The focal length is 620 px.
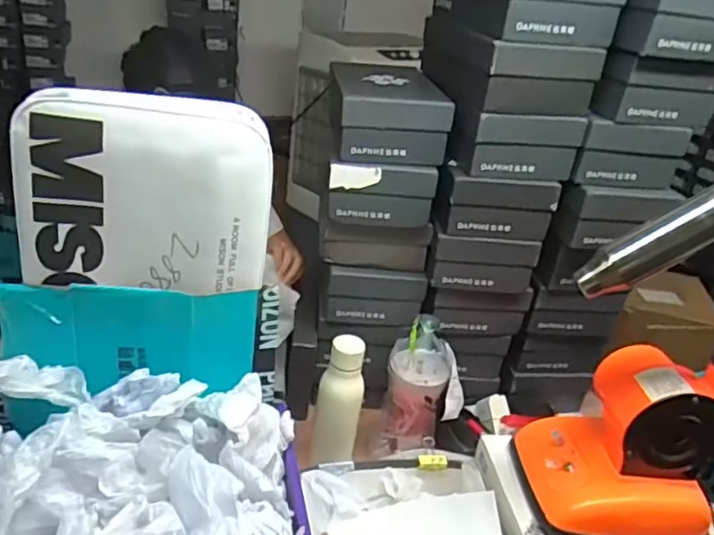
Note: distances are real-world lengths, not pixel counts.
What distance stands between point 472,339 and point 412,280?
0.530ft

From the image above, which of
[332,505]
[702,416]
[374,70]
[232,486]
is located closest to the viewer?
[232,486]

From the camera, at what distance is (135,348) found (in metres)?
0.766

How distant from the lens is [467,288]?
3.223 ft

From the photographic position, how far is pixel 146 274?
28.73 inches

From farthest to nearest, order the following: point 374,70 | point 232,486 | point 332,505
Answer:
point 374,70 → point 332,505 → point 232,486

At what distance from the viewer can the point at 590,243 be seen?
36.23 inches

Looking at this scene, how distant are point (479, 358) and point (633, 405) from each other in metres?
0.334

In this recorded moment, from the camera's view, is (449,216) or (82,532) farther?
(449,216)

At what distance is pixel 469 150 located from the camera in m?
0.881

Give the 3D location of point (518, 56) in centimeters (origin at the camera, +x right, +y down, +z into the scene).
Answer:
(20.9, -27.4, 81.0)

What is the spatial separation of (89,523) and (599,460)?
618 mm

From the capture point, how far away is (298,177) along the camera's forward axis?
8.472ft

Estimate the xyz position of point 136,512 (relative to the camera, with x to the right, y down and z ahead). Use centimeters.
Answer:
(-23.5, 26.2, 65.0)

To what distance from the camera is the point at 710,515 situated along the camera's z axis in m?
0.806

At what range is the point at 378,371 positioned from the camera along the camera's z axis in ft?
3.452

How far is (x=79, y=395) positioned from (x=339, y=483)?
0.368 meters

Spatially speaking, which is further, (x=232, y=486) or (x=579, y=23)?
(x=579, y=23)

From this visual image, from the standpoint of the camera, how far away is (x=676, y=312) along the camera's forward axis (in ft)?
5.537

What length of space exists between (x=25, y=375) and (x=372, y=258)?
2.375ft

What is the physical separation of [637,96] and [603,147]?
3.04 inches

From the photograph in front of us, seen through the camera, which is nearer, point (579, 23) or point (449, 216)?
point (579, 23)

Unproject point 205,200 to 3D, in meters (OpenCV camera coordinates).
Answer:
(-0.174, -0.076, 0.699)
